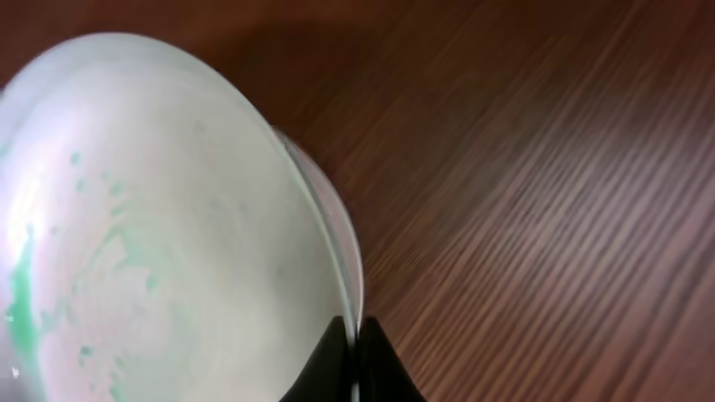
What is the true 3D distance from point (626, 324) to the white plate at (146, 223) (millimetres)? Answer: Approximately 245 millimetres.
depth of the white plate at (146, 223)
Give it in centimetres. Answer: Approximately 13.5 centimetres.
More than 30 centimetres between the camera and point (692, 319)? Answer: No.
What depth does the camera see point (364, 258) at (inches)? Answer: Approximately 7.5 inches.
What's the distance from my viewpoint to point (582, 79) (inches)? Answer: Approximately 8.1 inches.
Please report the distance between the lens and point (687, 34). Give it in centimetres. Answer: Approximately 19.2 centimetres.
